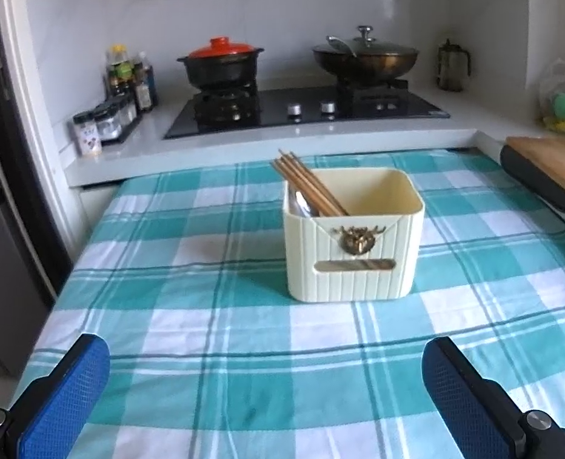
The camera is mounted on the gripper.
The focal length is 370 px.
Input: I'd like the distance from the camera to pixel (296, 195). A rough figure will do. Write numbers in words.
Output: forty-seven centimetres
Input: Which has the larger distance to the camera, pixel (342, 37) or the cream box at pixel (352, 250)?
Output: pixel (342, 37)
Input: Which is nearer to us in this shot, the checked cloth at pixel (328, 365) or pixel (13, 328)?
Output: the checked cloth at pixel (328, 365)
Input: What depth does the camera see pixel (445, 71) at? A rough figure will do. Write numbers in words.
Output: one hundred nineteen centimetres
